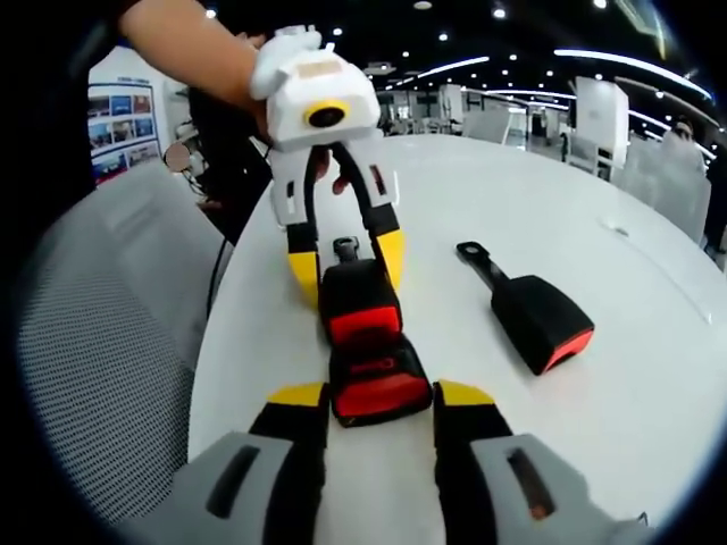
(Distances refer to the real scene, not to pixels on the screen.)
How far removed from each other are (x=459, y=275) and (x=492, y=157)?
69.2cm

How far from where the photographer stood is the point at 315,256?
0.169 m

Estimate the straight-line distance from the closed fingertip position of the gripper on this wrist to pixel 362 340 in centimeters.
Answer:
2.9

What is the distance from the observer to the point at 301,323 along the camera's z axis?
0.178 meters

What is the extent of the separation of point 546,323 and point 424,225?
0.657 feet

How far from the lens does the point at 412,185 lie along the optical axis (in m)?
0.426

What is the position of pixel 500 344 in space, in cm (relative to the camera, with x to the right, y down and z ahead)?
(8.6, 4.5, 14.0)

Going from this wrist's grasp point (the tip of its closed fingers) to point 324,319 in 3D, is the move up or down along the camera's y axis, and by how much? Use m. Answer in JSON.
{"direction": "up", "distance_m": 0.035}

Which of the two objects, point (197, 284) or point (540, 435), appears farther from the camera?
point (197, 284)

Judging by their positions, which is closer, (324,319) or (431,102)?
(324,319)

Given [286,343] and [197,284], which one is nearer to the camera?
[286,343]

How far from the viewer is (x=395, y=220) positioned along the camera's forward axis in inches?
7.04

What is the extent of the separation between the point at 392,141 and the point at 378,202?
1.209m

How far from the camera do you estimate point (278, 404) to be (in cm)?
8.4

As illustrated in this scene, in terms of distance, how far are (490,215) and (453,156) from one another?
1.677ft

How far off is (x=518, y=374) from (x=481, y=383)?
0.027m

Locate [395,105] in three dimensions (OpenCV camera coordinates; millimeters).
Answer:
(610, -4527, 5083)

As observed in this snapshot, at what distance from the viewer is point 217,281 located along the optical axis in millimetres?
251

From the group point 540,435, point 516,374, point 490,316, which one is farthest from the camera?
point 490,316

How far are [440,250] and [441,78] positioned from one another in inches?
269.47

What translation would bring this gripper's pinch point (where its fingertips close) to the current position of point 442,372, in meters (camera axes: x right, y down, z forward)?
(0.038, -0.004, 0.006)

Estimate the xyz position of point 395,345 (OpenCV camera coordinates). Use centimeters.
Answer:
(1.2, 3.6, 12.2)

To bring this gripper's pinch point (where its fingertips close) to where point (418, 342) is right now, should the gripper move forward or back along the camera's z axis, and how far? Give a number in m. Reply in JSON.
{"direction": "forward", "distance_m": 0.027}

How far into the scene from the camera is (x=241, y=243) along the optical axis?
1.032 feet

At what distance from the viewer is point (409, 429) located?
10.7 cm

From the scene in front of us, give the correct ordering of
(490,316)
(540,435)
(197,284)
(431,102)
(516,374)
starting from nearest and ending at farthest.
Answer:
(540,435)
(516,374)
(490,316)
(197,284)
(431,102)

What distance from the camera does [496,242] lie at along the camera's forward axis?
0.791ft
